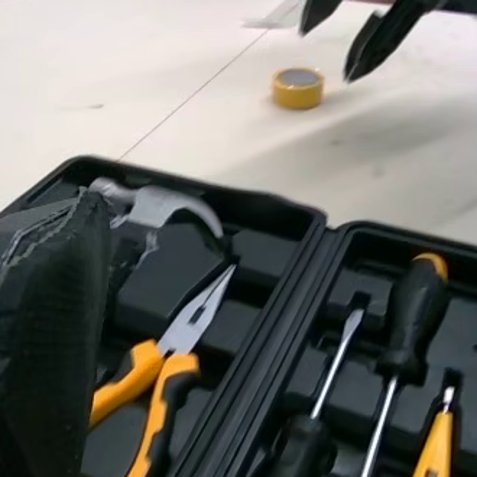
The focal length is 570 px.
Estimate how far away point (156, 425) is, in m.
0.230
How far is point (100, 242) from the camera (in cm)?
8.9
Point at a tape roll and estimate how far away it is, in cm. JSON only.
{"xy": [295, 87], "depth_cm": 50.4}
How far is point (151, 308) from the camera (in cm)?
28.5
